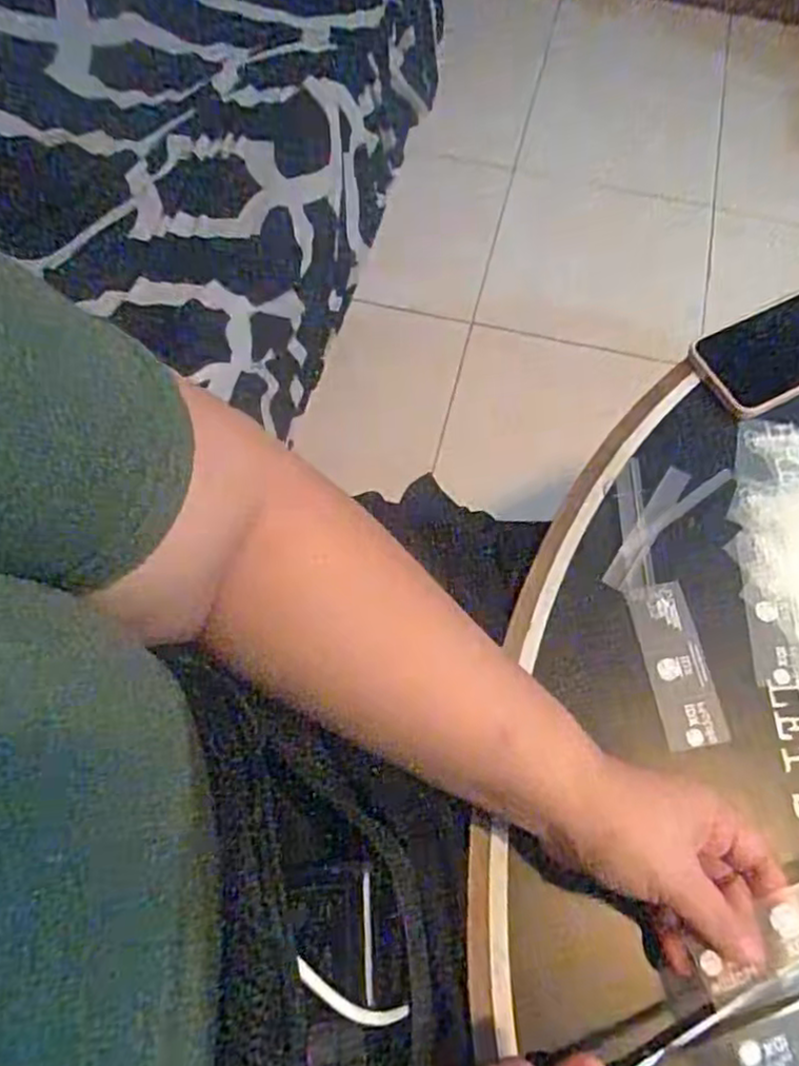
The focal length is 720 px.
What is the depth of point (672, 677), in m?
0.443
